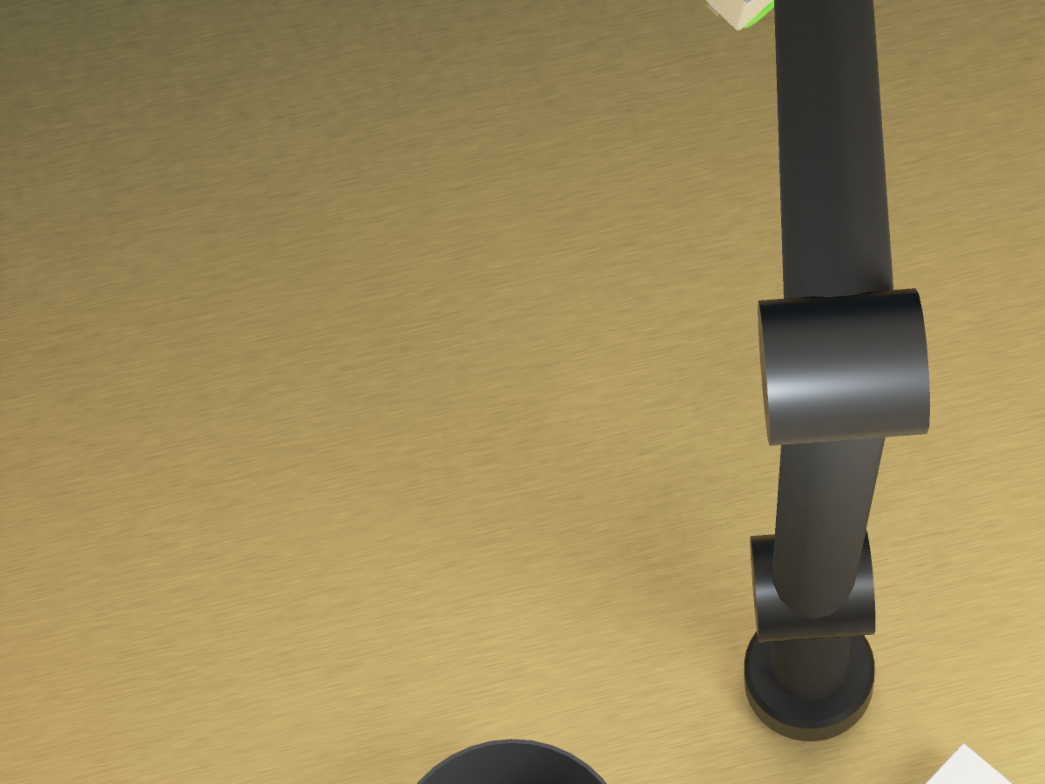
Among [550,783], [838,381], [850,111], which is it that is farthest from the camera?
[550,783]

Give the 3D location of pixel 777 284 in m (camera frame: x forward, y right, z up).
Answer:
(2.167, 0.205, 0.086)

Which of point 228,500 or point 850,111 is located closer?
point 850,111

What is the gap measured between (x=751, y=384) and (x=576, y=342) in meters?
0.145

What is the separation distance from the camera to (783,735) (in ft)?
6.524

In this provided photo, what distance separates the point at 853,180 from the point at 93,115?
3.435 feet

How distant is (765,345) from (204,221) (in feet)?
3.275

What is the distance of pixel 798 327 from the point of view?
132.8 cm

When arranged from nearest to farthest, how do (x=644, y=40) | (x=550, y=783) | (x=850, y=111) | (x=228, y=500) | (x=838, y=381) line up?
(x=838, y=381) < (x=850, y=111) < (x=550, y=783) < (x=228, y=500) < (x=644, y=40)

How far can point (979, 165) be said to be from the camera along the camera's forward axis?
2.202 m

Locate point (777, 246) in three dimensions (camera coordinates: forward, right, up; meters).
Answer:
(2.183, 0.206, 0.117)

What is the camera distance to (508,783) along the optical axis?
1978mm

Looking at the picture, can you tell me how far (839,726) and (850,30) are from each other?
659 mm

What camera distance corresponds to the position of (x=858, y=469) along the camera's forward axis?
1.451m

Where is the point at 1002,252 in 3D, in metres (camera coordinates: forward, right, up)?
(2.163, 0.385, 0.112)

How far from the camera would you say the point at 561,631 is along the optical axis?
80.54 inches

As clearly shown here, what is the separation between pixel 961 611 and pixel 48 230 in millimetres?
815

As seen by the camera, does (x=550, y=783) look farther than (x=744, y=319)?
No

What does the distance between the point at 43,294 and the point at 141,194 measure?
0.119 metres

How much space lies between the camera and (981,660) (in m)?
2.007

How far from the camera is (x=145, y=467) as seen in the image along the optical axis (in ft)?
7.017

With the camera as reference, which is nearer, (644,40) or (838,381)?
(838,381)

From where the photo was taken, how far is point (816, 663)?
1.901m
